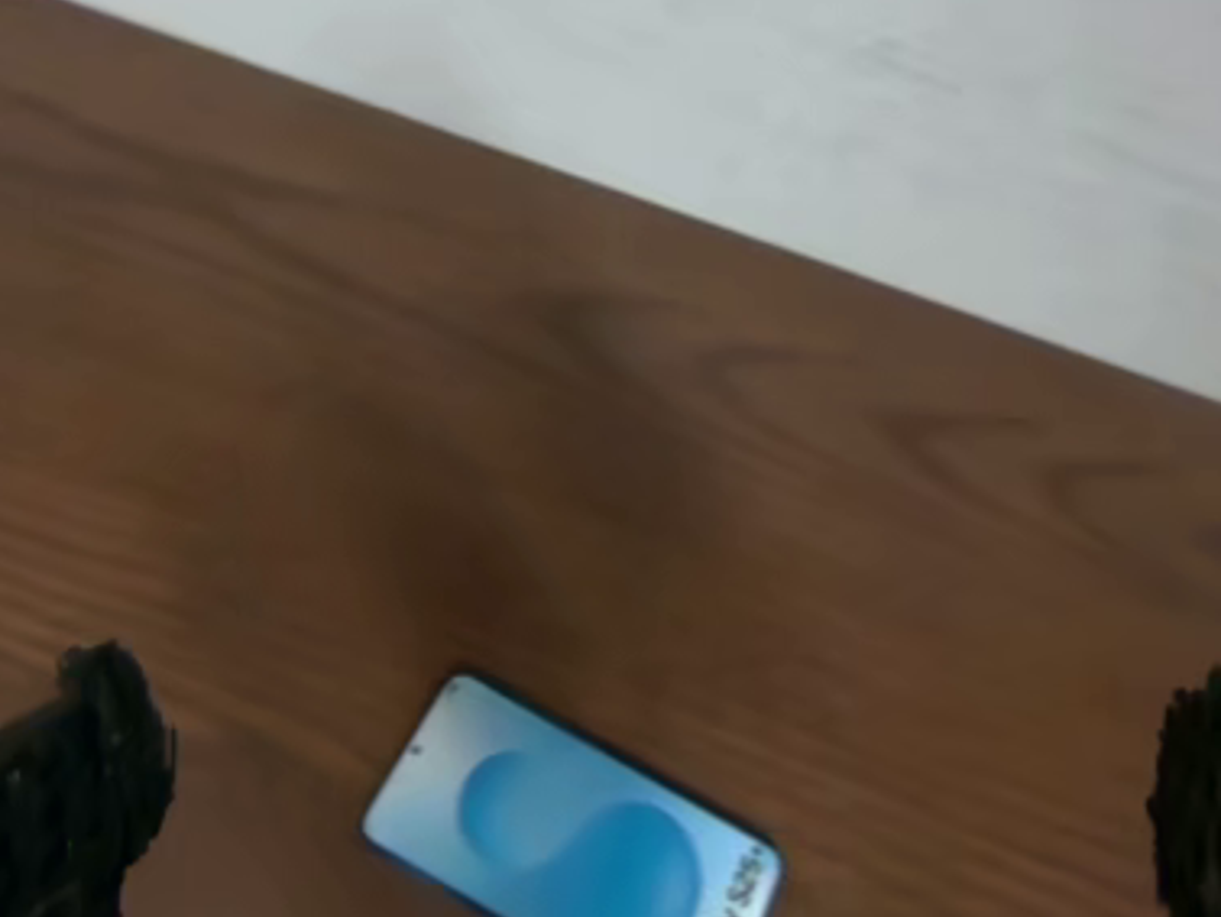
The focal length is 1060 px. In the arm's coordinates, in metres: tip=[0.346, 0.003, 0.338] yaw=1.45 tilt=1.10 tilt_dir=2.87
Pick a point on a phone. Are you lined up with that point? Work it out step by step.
Phone: at (574, 847)
Spot straight below the gripper: below the picture
Offset right in the picture ≈ 0.066 m
Offset up in the picture ≈ 0.064 m
Picture right, in the arm's axes = (cos(yaw), sin(yaw)) = (cos(1.45), sin(1.45)) = (0.121, 0.993)
Picture up, in the arm's axes = (-sin(yaw), cos(yaw)) = (-0.993, 0.121)
Move = offset right × picture right + offset up × picture up = 0.066 × (0.121, 0.993) + 0.064 × (-0.993, 0.121) = (-0.056, 0.073) m
Goal = tip + move = (0.346, 0.003) + (-0.056, 0.073) = (0.290, 0.076) m
Length of the move = √((-0.056)² + 0.073²) = 0.092 m
Lined up (within 0.02 m)? 0.092 ≥ 0.02, so no
